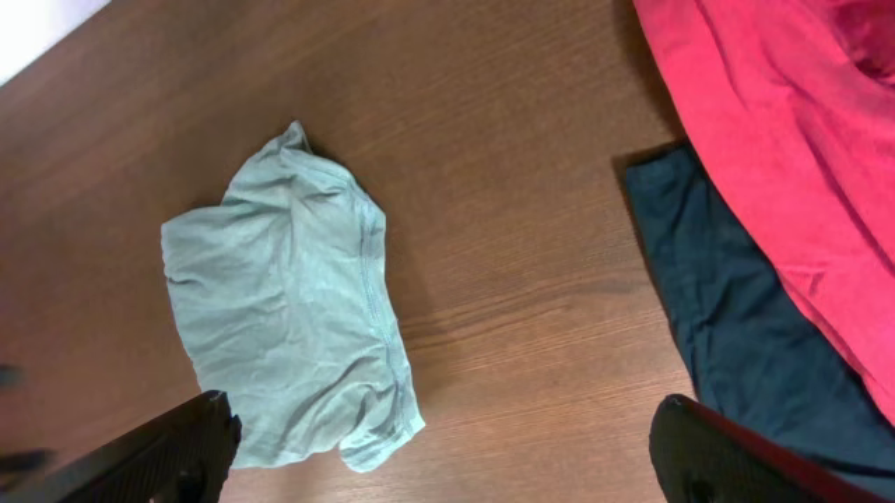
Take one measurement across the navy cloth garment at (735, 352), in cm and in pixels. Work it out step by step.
Real size ≈ 8.1 cm
Edge pixels: (694, 382), (796, 308)
Size in the image = sqrt((796 - 694)^2 + (382 - 308)^2) = 126 px
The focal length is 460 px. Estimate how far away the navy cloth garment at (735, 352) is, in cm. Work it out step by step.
Depth = focal length * real size / size in the image = 460 * 8.1 / 126 = 29.6 cm
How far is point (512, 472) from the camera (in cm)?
37.8
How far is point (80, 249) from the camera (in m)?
0.496
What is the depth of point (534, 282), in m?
0.353
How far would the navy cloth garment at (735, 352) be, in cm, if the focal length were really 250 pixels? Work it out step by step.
Depth = focal length * real size / size in the image = 250 * 8.1 / 126 = 16.1 cm
